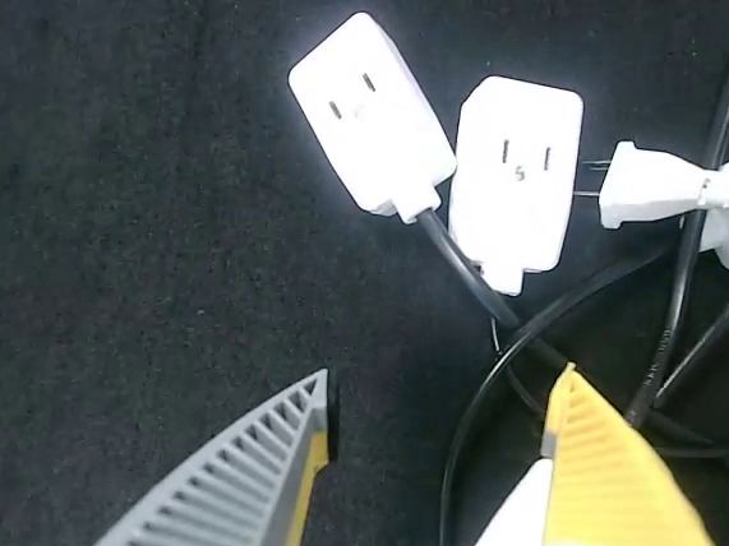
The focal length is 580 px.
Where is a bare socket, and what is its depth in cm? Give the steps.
Position in the image: (368, 114)
Edge pixels: (324, 41), (425, 208)
Span in pixels = √((425 - 324)² + (208 - 41)²) = 195 px
Physical span ≈ 5.4 cm
Depth = focal length · physical span / span in pixels = 580 · 5.4 / 195 = 16.1 cm
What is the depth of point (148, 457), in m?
0.162
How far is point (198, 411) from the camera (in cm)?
16.4
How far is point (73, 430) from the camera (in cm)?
16.4
